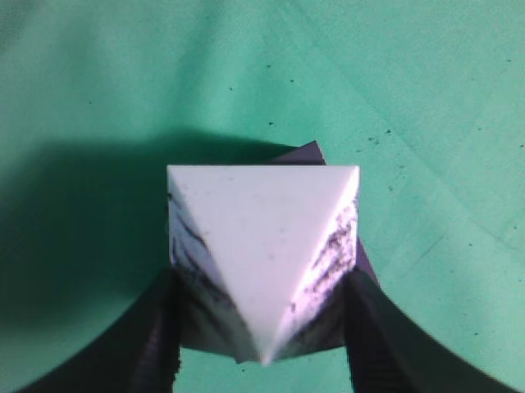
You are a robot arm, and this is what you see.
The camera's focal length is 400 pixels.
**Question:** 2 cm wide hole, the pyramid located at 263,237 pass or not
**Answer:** No

